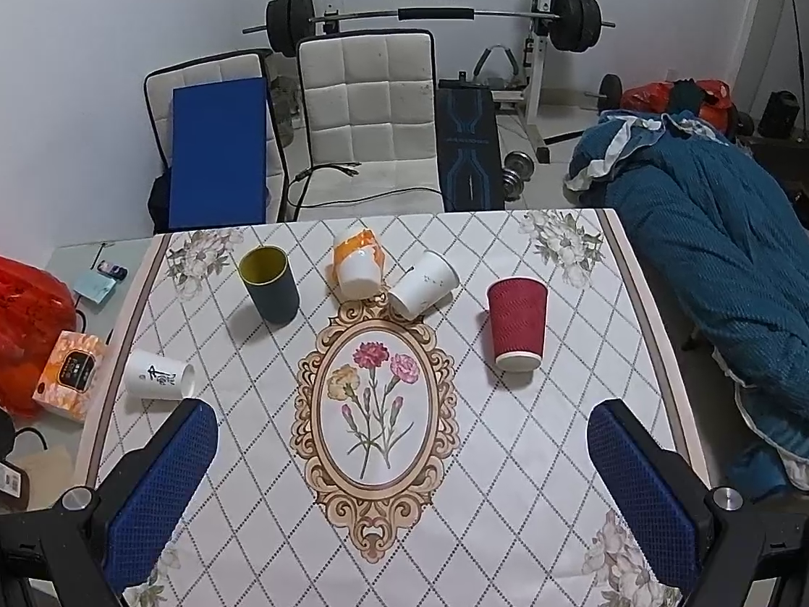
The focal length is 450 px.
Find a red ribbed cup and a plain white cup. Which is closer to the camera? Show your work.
Red ribbed cup: pixel (516, 323), depth ≈ 52.1 cm
Plain white cup: pixel (424, 283), depth ≈ 57.5 cm
Depths: 52.1 < 57.5
Answer: red ribbed cup
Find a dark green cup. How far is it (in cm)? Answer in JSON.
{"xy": [270, 285], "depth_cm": 55.5}
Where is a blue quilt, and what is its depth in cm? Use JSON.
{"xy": [746, 290], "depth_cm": 98.6}
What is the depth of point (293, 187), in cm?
145.2
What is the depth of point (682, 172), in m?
1.40
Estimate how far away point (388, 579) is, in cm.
39.4
